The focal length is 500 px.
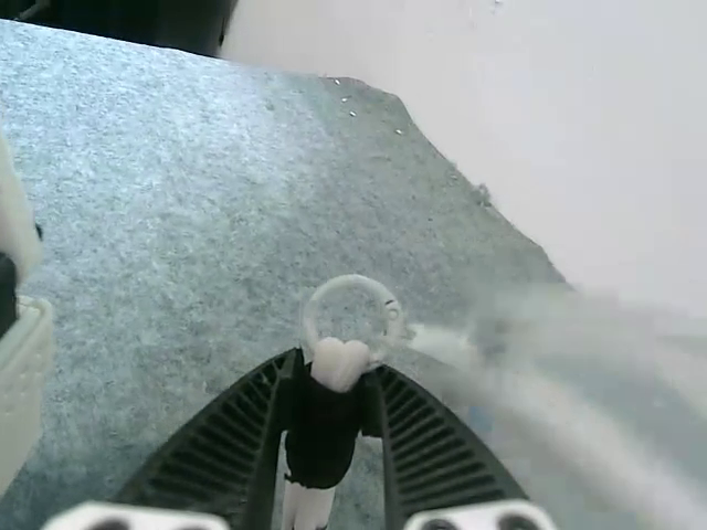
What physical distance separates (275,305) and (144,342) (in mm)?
83

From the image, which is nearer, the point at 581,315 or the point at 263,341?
the point at 263,341

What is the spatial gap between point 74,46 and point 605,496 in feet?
1.806

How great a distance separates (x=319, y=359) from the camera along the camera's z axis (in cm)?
12.5

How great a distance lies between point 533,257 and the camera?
1.657 feet

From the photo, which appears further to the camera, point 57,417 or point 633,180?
point 633,180

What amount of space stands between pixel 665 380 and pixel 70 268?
0.472 metres

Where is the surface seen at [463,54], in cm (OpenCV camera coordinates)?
(12.6, -26.5, 62.9)

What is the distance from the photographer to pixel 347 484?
10.20 inches

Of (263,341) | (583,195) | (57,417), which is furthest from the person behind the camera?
(583,195)

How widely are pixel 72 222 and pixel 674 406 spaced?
47.6 cm

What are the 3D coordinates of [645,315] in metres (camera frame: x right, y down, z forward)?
(0.271, 0.048, 0.481)

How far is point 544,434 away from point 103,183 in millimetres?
344

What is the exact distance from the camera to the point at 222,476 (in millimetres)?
85

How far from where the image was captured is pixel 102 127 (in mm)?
381

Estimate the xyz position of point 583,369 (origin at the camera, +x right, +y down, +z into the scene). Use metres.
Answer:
(0.179, 0.084, 0.405)

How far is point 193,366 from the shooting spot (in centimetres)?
27.4

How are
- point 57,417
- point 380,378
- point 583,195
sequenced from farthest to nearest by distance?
1. point 583,195
2. point 57,417
3. point 380,378

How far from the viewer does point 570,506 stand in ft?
1.001

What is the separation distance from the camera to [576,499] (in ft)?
1.020

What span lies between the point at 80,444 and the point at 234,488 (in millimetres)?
184

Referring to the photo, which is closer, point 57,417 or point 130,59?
point 57,417

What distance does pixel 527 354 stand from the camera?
1.276ft
